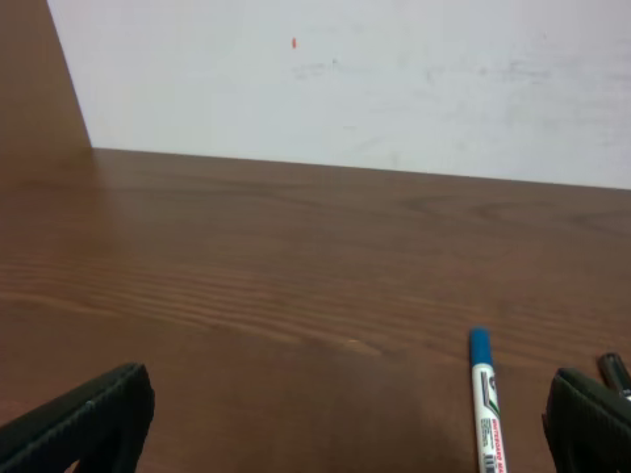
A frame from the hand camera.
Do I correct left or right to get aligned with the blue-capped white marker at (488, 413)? Right.
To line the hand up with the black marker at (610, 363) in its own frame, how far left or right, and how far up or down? Right: 19.0 cm, down: 14.3 cm.
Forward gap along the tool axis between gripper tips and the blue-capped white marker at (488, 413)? 11.7 cm.
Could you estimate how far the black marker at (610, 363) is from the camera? 30.4 cm.
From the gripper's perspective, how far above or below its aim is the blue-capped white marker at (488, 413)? Down: 14.1 cm.
